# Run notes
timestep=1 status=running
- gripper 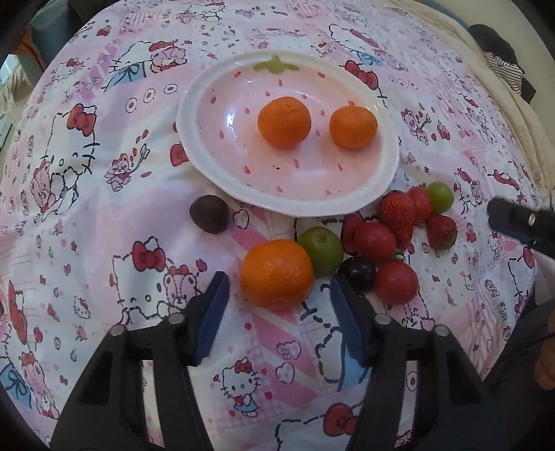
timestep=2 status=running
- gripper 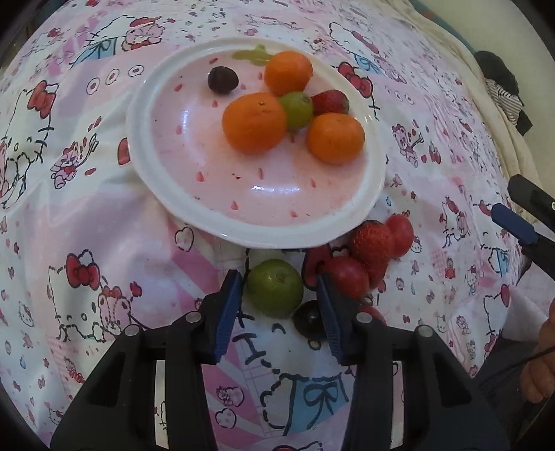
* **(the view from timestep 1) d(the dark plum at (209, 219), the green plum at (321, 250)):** 72 millimeters
